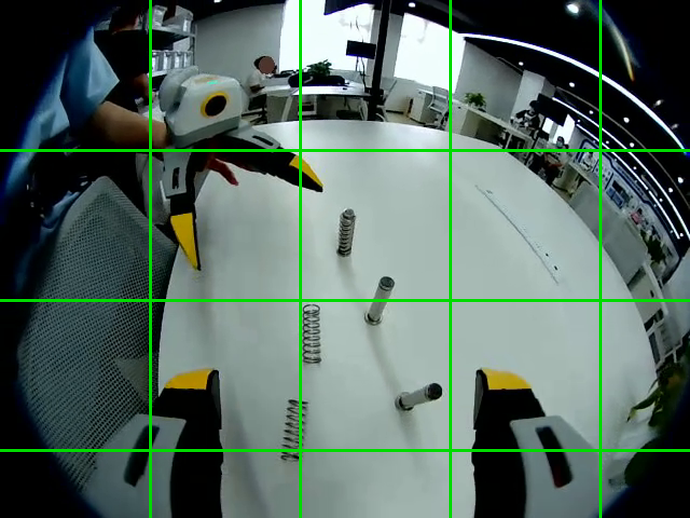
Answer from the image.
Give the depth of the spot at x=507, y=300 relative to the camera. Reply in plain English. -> Around 24.1 centimeters.
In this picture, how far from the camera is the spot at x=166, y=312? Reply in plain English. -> Roughly 18.4 centimeters.
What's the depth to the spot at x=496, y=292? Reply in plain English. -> It's 24.8 centimeters away.
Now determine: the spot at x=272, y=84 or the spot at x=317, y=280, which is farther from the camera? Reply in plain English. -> Probably the spot at x=272, y=84.
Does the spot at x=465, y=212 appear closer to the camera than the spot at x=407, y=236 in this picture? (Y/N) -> N
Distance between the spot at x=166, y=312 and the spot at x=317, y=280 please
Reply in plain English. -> It comes to 17.4 centimeters.
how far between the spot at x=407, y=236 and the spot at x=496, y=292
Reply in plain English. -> Roughly 14.2 centimeters.
